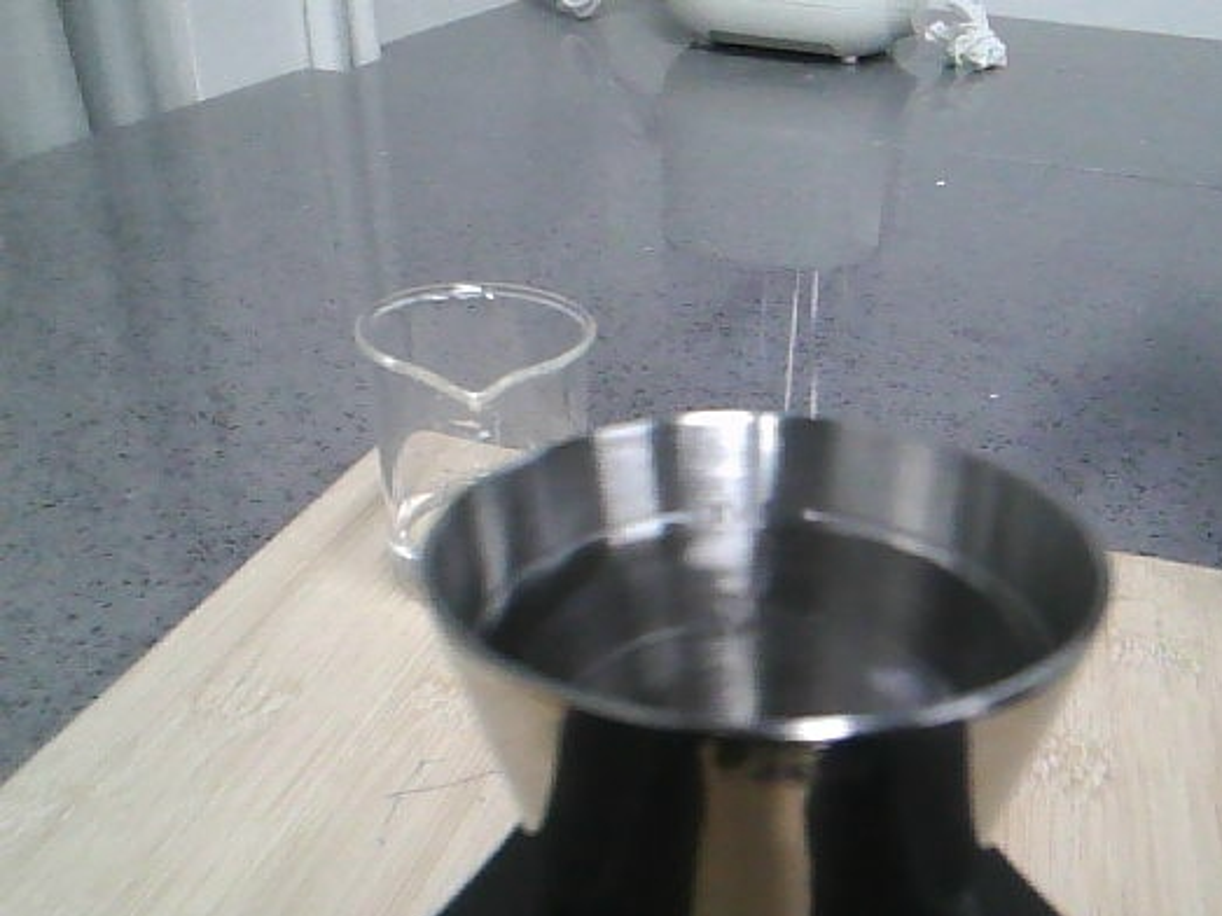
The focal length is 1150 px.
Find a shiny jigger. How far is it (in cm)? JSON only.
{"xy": [765, 648], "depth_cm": 10.2}
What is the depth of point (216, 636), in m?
0.25
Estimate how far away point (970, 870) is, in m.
0.08
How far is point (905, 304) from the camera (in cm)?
49.2
